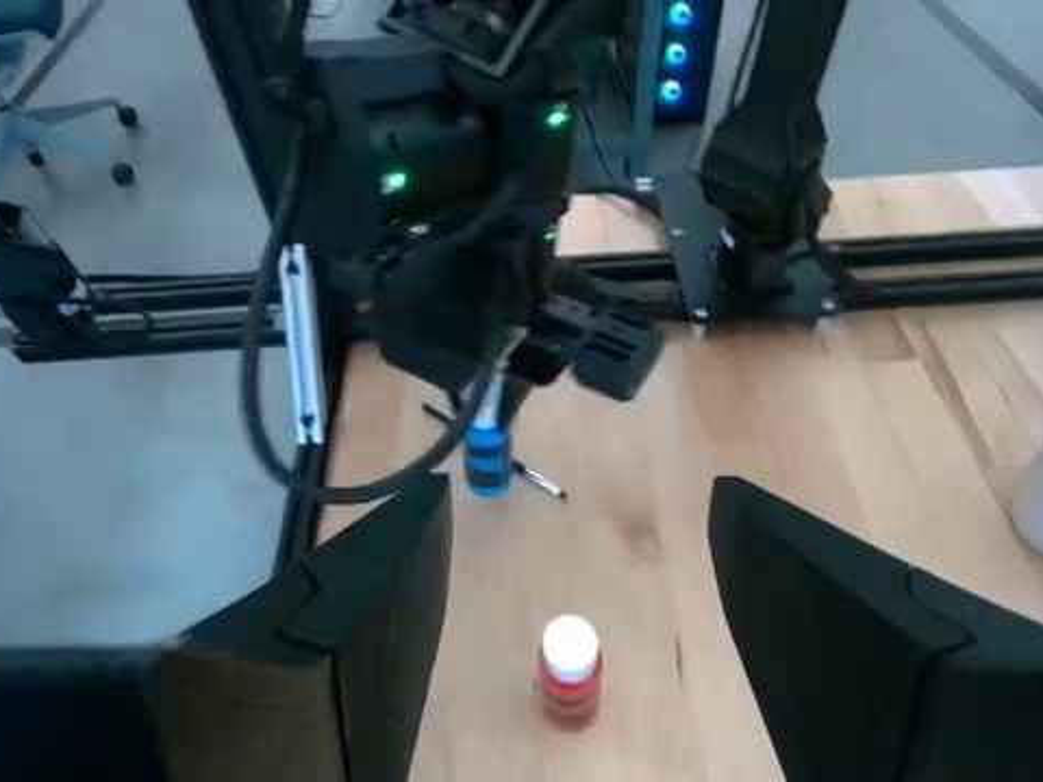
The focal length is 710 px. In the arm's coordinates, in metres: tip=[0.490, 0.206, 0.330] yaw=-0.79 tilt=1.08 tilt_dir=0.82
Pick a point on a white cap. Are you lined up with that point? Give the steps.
White cap: pixel (570, 646)
Spot straight below the gripper: below the picture
Offset right in the picture ≈ -0.006 m
Offset up in the picture ≈ 0.071 m
Picture right, in the arm's axes = (cos(yaw), sin(yaw)) = (cos(-0.79), sin(-0.79)) = (0.704, -0.710)
Picture up, in the arm's axes = (-sin(yaw), cos(yaw)) = (0.710, 0.704)
Move = offset right × picture right + offset up × picture up = -0.006 × (0.704, -0.710) + 0.071 × (0.710, 0.704) = (0.046, 0.054) m
New position = tip + move = (0.490, 0.206) + (0.046, 0.054) = (0.536, 0.260) m
Length of the move = √(0.046² + 0.054²) = 0.071 m
Lined up (within 0.02 m)? 0.071 ≥ 0.02, so no
